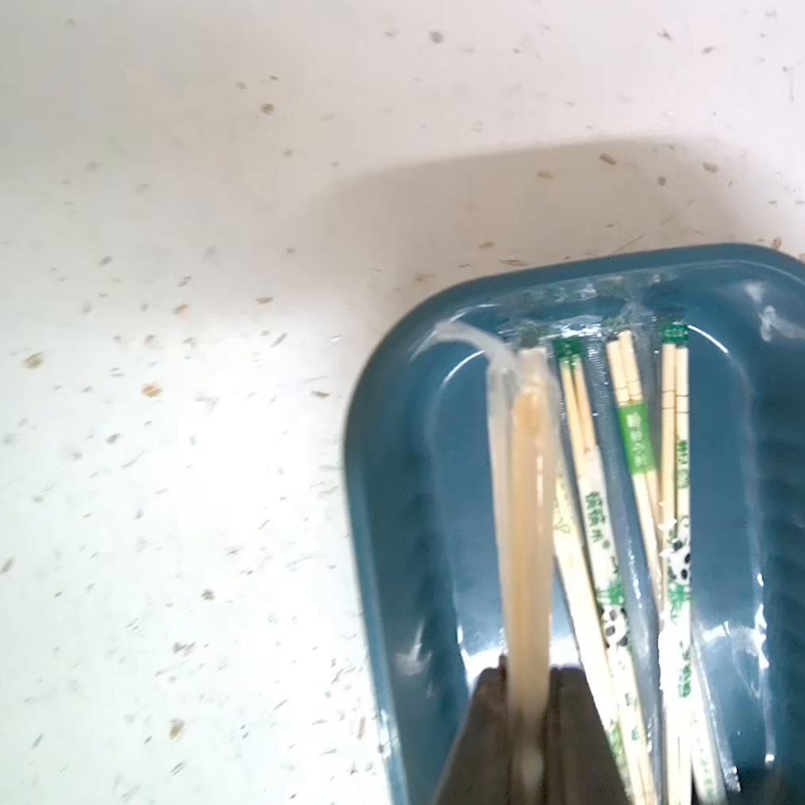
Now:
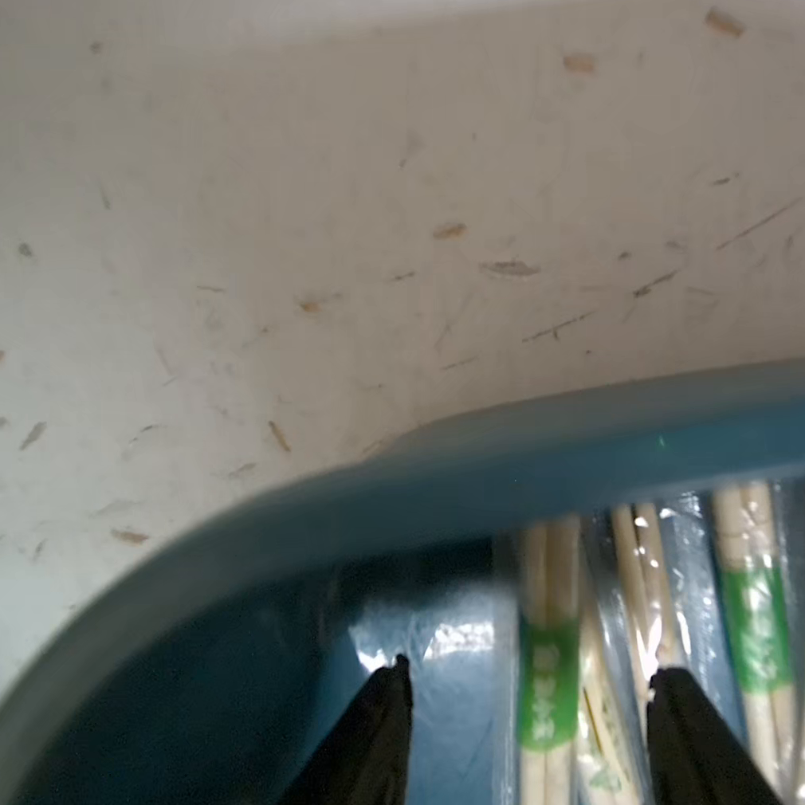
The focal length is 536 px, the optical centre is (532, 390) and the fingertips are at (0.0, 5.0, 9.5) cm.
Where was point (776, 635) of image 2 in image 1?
[644, 439]
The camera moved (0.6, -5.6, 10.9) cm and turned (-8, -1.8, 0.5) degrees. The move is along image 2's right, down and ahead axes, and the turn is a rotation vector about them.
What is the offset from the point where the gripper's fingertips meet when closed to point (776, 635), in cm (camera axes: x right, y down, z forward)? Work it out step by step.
Match in image 1: (644, 439)
Lens distortion: small
Without the rotation = (644, 439) rotated by (8, 1.8, -0.5) degrees = (661, 363)
Parallax in y = 363 − 635 = -272 px
Pixels from centre = 363 − 390 = -27 px
Depth = (focal length × move down − pixels from centre × move ahead) / parallax = (536 × (-5.6) − (-27) × 10.9) / (-272) = (-3001.6 − (-294.3)) / (-272) = -2707.3 / (-272) = 10.0 cm
Right of the camera ≈ 4.5 cm
Down from the camera ≈ 4.3 cm
Offset = (right, down, depth) − fingertips = (4.5, 4.3, 10.0) − (0.0, 5.0, 9.5) = (4.5, -0.7, 0.5) cm
Between the fingers? maybe
